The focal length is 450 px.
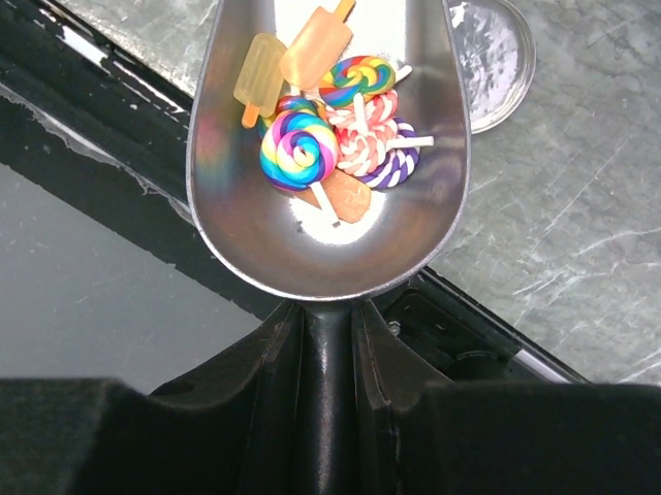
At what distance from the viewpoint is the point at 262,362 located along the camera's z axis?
0.284 feet

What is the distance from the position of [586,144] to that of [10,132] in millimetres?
414

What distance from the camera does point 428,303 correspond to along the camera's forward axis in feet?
1.204

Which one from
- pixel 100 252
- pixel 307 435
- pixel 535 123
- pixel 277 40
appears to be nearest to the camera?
pixel 307 435

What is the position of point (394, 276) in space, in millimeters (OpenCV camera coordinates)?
(18, 8, 123)

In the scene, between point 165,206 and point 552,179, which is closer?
point 552,179

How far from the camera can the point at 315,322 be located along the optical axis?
12.5 centimetres

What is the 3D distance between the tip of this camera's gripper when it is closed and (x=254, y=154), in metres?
0.057

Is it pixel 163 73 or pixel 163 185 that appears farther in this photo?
pixel 163 185

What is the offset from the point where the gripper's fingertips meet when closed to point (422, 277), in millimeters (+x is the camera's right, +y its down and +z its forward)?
(76, 7, 215)

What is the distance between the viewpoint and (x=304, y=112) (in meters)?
0.153

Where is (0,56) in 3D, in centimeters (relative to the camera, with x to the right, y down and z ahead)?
(-22.5, -13.1, 31.1)

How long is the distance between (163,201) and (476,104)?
0.784 feet

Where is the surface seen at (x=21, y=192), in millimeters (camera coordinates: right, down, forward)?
(-238, -43, 350)

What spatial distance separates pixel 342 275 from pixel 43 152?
300 mm

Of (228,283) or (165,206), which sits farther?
(228,283)

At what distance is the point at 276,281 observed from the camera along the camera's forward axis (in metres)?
0.130

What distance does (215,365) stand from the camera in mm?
86

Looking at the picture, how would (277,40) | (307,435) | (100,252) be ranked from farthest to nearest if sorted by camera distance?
(100,252), (277,40), (307,435)

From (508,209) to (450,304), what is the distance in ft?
0.299

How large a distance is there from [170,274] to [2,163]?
0.480 ft

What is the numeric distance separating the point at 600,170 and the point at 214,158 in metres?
0.295

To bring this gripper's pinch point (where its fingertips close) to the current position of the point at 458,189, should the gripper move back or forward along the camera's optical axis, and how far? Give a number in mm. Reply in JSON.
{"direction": "back", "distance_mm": 23}

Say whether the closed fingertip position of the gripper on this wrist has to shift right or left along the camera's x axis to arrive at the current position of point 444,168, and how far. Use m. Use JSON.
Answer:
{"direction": "right", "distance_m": 0.035}

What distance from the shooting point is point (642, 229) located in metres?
0.334

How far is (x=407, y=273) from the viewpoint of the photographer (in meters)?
0.121

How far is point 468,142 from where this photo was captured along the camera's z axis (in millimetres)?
127
